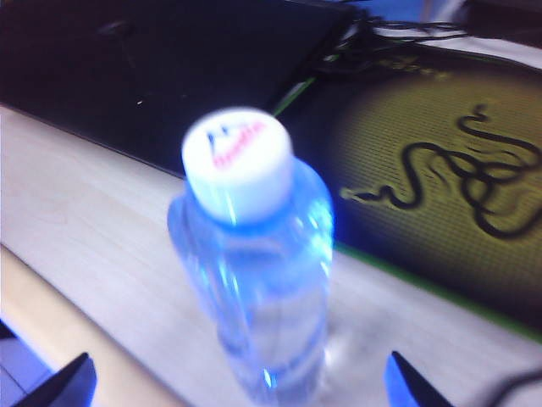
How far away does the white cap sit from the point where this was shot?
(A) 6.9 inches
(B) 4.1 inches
B
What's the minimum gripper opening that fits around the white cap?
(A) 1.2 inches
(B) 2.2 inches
A
